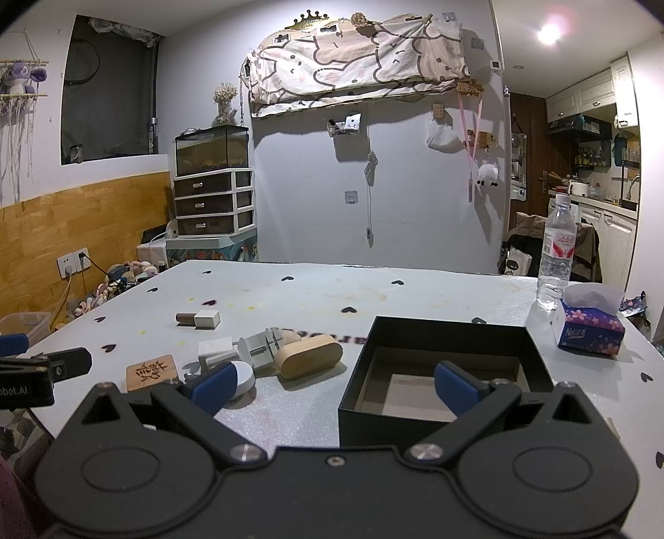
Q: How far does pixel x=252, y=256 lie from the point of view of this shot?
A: 143.1 centimeters from the camera.
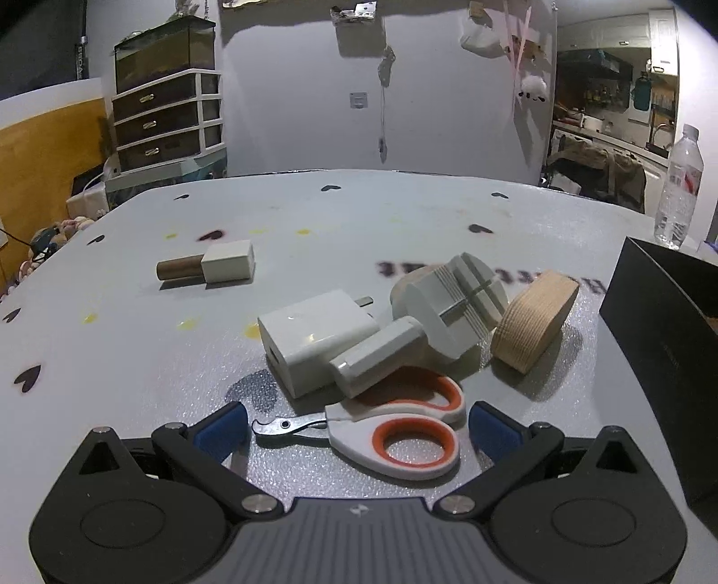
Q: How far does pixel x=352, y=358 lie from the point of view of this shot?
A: 14.3 centimeters from the camera.
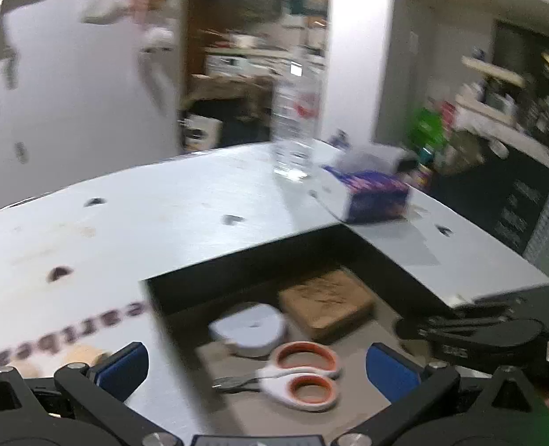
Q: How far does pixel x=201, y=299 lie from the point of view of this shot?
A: 26.2 centimeters from the camera.
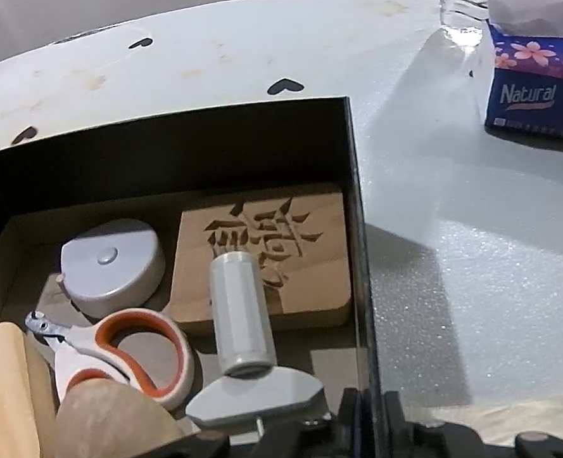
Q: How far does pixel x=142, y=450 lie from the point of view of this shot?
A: 13.2 centimeters from the camera.
